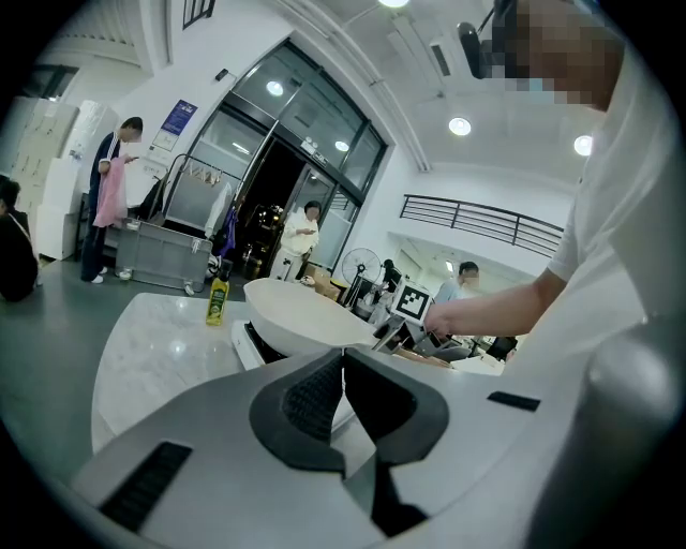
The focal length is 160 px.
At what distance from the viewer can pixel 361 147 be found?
337.7 centimetres

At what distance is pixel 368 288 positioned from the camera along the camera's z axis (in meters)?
3.75

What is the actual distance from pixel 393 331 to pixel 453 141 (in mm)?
4881

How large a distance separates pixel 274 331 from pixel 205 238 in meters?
2.55

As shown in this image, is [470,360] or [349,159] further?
[349,159]

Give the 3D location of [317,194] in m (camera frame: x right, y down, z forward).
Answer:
(-0.496, -1.565, 3.041)

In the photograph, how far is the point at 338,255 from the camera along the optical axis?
13.379ft

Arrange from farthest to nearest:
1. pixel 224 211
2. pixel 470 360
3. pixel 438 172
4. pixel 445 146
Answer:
pixel 438 172 → pixel 445 146 → pixel 224 211 → pixel 470 360

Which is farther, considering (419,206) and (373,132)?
(419,206)

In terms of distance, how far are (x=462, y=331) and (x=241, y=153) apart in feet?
10.13

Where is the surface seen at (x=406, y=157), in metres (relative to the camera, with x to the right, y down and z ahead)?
(1.861, -3.362, 3.945)

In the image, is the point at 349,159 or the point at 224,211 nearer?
the point at 224,211

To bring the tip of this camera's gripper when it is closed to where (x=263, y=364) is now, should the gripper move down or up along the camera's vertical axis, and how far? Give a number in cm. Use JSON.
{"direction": "down", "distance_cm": 12.8}

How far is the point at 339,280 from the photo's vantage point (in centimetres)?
393.0

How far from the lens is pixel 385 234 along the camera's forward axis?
449.9 cm

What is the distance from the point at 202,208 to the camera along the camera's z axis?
1.80 meters

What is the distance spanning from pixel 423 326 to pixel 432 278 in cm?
642.1

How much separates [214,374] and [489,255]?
4476 mm

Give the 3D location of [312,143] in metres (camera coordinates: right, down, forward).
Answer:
(-0.545, -2.345, 2.449)

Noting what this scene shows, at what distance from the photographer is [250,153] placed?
1984 mm

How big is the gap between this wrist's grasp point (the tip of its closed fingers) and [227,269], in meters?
0.44

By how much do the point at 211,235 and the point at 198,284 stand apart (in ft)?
2.31

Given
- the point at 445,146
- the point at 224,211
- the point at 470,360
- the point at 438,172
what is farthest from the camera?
the point at 438,172

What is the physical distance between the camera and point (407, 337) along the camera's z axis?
0.987ft

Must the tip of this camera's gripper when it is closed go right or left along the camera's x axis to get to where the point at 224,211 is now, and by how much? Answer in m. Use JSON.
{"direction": "left", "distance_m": 1.755}

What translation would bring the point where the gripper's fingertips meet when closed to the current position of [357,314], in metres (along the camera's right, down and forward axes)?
(0.326, 0.897, 3.468)

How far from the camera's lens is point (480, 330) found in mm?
258
